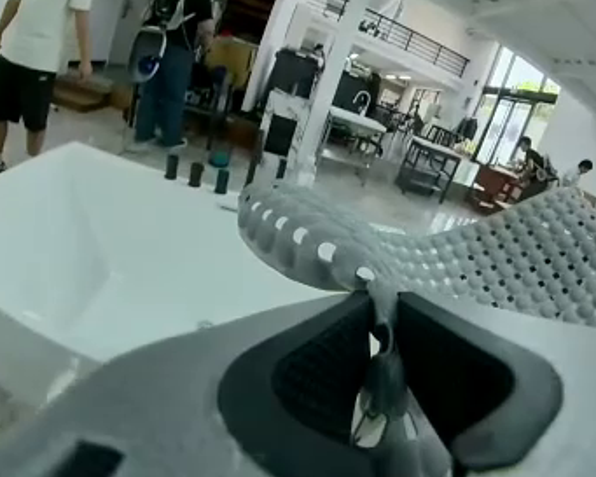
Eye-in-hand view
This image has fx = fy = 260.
i need the depth for the spot at pixel (490, 65)
(A) 3.3 m
(B) 1.6 m
(C) 6.8 m
A
From the camera, how far is the spot at pixel (490, 172)?
(A) 3.1 m
(B) 5.6 m
A
Given the spot at pixel (509, 117) and the spot at pixel (588, 6), return the one farther from the camera.
(A) the spot at pixel (588, 6)
(B) the spot at pixel (509, 117)
B
Which is more close to camera, the spot at pixel (303, 69) or the spot at pixel (537, 116)?
(A) the spot at pixel (537, 116)
(B) the spot at pixel (303, 69)
B
What's the depth of the spot at pixel (378, 82) in this frame?
(A) 8.2 m
(B) 2.9 m
(C) 4.9 m
B
Estimate how far the spot at pixel (490, 172) lies from the spot at pixel (378, 82) in the physical scene.
(A) 3.5 m
(B) 1.3 m
(C) 2.2 m
(D) 5.8 m
C
Judging from the image, how far is the spot at pixel (303, 69) from the spot at pixel (509, 117)?
(A) 8.6 m
(B) 17.8 m
(C) 2.0 m
(D) 4.1 m
D
